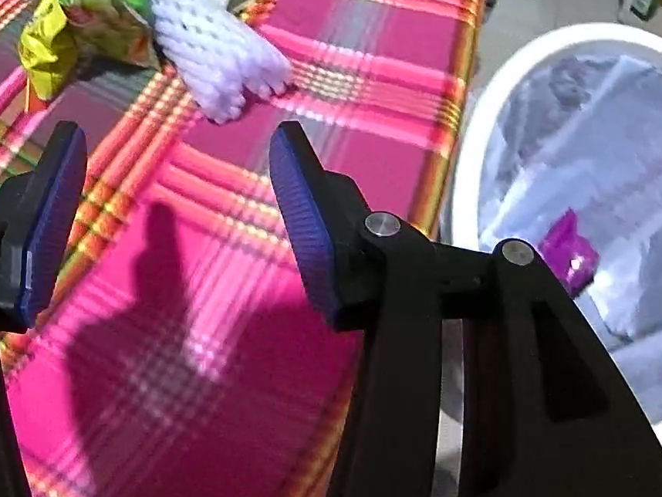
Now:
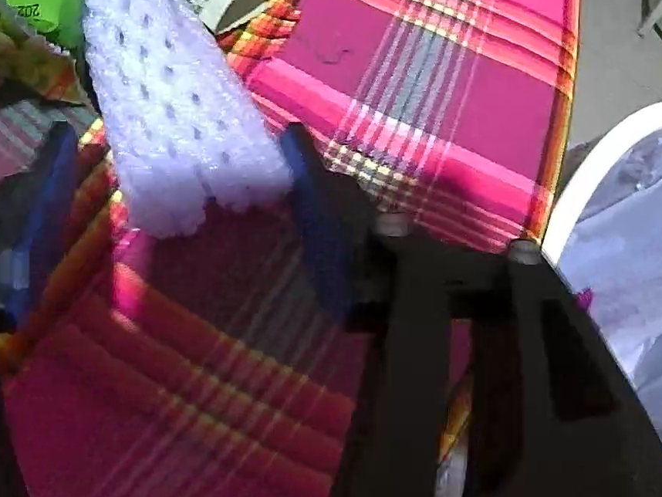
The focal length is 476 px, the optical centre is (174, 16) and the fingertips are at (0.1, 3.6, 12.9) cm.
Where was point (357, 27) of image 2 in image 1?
[315, 2]
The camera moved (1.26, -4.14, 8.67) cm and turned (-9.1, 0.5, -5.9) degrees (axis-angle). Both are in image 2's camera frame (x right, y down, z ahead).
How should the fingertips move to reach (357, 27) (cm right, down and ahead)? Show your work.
In image 1: (315, 2)
Lens distortion: small
With the camera's turn undone = (315, 2) rotated by (9.1, -0.5, 5.9) degrees = (317, -60)
Parallax in y = -60 - 27 = -87 px
Pixels from centre = -60 - 16 = -76 px
Depth = (focal length * move down - pixels from centre * move ahead) / parallax = (476 * (-4.14) - (-76) * 8.67) / (-87) = (-1970.64 - (-658.92)) / (-87) = -1311.72 / (-87) = 15.1 cm
Right of the camera: about 6.1 cm
Down from the camera: about 0.4 cm
Offset = (right, down, depth) - fingertips = (6.1, 0.4, 15.1) - (0.1, 3.6, 12.9) = (6.0, -3.2, 2.2) cm
If I closed now, would that point be between the fingertips? no
